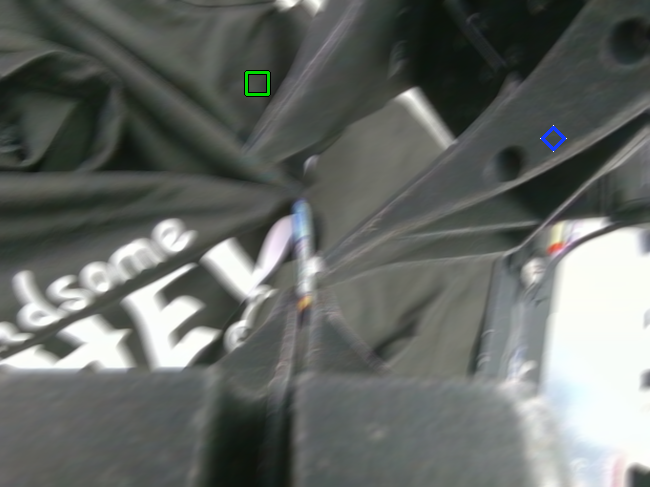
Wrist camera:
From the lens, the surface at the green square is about 23 cm away.
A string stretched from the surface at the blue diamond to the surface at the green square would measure 17 cm.
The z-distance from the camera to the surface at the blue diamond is 9 cm.
